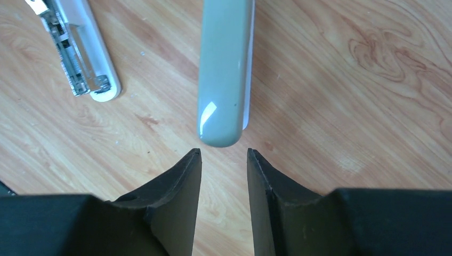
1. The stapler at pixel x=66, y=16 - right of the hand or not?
No.
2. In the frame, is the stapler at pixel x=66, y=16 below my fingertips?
No.
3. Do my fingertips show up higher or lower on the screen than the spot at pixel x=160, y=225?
Higher.
